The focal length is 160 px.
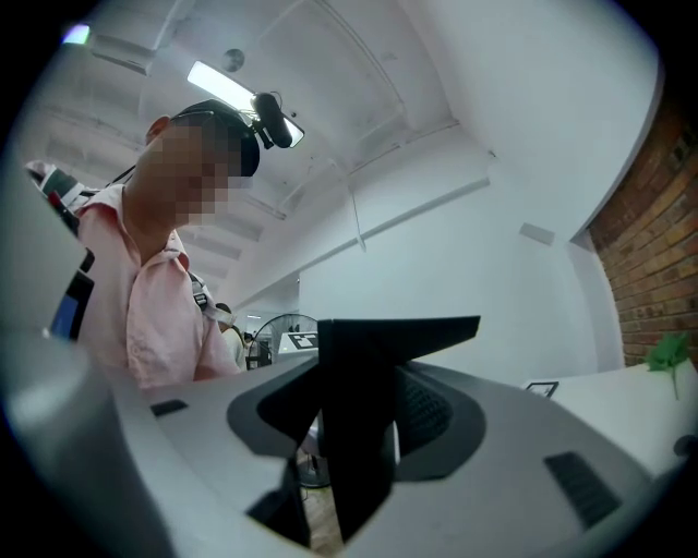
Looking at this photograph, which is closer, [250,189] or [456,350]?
[456,350]

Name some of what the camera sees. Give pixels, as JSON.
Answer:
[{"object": "black slab", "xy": [359, 414]}]

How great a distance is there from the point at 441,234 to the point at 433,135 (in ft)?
3.96

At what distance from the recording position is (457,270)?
103.3cm

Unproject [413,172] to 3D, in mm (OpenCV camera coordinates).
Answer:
(580, -985, 1391)

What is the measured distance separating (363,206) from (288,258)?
1.32m

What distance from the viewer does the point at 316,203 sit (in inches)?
88.00

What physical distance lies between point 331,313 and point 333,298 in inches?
6.11

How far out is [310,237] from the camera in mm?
2092

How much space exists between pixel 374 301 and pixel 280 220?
241.6 cm

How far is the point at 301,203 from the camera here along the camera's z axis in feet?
8.26

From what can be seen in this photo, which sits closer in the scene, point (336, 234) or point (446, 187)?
point (446, 187)

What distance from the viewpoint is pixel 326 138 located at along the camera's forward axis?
1.63 m

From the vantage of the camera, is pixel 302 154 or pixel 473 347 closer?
pixel 473 347

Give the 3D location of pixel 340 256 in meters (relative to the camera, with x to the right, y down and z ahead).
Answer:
(-0.139, -0.188, 1.730)

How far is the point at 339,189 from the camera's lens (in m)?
2.00

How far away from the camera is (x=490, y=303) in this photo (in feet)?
2.80

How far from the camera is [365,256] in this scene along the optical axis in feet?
5.04
